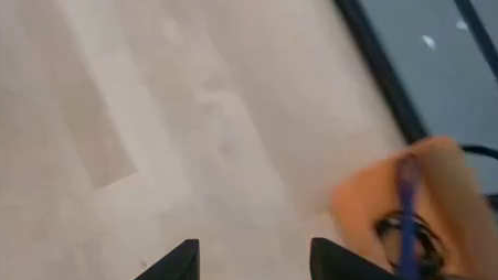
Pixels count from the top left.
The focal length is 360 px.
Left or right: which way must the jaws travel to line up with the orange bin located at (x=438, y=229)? right
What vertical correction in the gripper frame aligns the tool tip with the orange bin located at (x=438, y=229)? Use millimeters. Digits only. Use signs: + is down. 128
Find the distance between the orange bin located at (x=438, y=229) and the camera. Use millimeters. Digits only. 403
